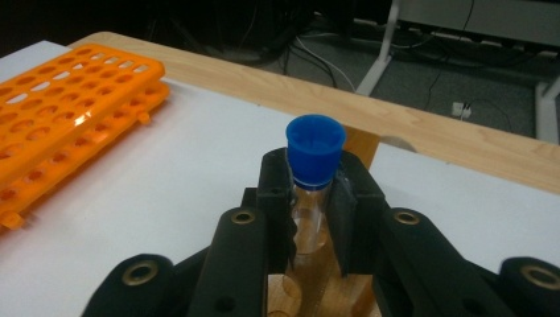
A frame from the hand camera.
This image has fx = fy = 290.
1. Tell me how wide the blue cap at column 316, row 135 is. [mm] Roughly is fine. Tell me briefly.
That'd be about 13 mm.
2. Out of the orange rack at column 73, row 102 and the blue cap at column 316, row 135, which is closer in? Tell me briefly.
The blue cap sits closer.
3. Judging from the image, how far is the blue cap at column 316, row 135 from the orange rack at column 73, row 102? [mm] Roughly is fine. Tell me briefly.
Approximately 274 mm.
